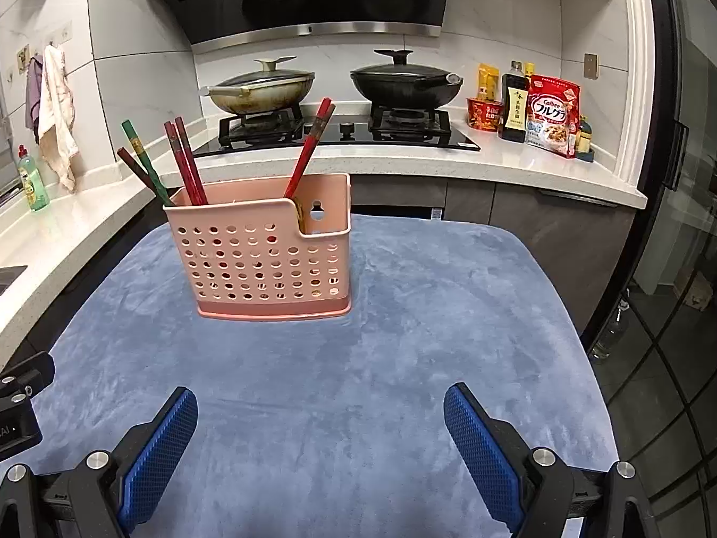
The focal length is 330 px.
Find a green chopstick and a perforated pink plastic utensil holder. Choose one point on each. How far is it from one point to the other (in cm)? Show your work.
Green chopstick: at (126, 125), depth ≈ 23.7 cm
Perforated pink plastic utensil holder: at (250, 264), depth ≈ 32.8 cm
Gap across the image ≈ 17.0 cm
Depth gap = 32.8 - 23.7 = 9.1 cm
Distance = sqrt(gap across the image^2 + depth gap^2) = sqrt(17.0^2 + 9.1^2) = 19.3 cm
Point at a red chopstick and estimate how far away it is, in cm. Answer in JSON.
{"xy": [327, 108], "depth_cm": 26.5}
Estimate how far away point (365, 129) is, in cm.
83.2
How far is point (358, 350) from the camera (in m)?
0.335
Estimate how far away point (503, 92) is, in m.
0.748
